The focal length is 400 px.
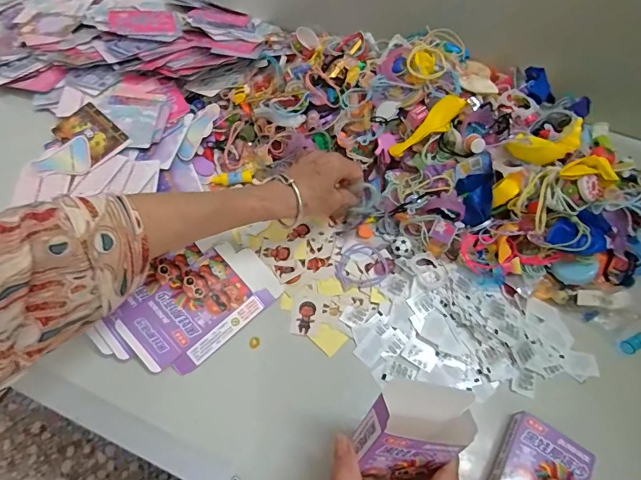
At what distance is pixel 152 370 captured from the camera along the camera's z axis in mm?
379

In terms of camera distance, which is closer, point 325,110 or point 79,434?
point 325,110

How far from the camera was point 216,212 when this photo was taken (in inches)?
13.58

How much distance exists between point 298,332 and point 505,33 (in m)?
0.630

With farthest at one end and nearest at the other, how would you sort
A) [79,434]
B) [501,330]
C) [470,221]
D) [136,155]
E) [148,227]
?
[79,434], [136,155], [470,221], [501,330], [148,227]

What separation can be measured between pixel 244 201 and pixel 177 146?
0.221 m

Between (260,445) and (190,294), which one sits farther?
(190,294)

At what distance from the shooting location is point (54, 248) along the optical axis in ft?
0.895

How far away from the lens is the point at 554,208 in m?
0.425

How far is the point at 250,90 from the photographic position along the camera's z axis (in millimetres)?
522

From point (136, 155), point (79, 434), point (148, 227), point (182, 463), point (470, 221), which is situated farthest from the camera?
point (79, 434)

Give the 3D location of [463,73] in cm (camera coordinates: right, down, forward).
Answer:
(18.3, -21.3, 51.3)

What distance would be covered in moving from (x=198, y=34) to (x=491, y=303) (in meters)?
0.527

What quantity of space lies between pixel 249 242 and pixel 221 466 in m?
0.226

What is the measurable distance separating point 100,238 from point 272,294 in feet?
0.608

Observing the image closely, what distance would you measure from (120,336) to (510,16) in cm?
75.2

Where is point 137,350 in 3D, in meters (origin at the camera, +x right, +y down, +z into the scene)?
(-0.172, 0.105, 0.378)

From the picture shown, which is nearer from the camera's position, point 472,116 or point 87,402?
point 87,402

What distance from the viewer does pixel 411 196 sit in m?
0.462

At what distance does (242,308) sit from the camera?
1.362 feet

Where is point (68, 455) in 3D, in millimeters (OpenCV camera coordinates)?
(-556, 477, 885)

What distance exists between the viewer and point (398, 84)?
483 mm

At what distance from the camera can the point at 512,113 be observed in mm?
490
